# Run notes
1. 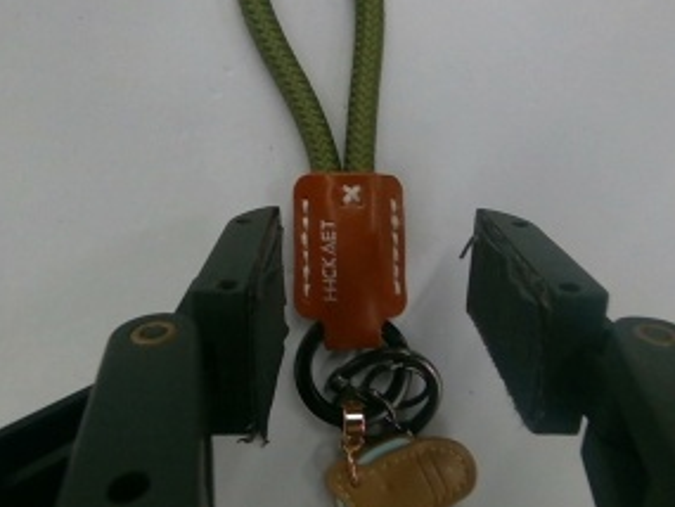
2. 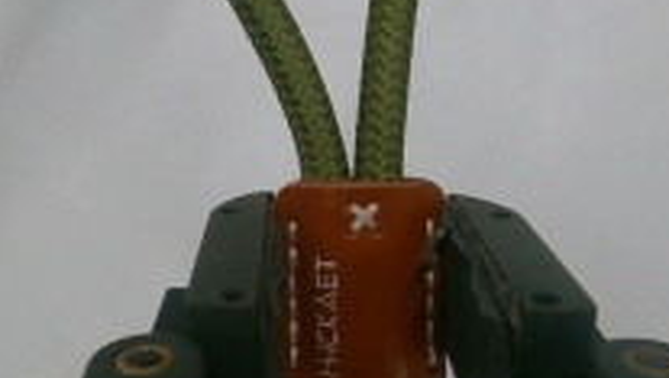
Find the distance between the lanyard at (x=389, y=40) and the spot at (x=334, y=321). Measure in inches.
1.5 inches
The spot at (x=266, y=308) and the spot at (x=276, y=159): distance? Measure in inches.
5.8 inches
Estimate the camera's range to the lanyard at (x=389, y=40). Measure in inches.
3.8 inches
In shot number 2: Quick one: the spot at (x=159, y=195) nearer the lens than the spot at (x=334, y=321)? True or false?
false
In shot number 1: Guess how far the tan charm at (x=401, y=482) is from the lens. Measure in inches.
4.8 inches
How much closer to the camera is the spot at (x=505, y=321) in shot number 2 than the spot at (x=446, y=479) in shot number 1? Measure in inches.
1.8 inches
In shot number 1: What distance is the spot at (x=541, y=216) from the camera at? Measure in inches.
5.3 inches
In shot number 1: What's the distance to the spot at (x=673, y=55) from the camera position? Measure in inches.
5.4 inches
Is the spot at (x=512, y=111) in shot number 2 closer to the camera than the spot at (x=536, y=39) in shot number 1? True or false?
false
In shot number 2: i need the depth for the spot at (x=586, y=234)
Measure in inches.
9.1 inches
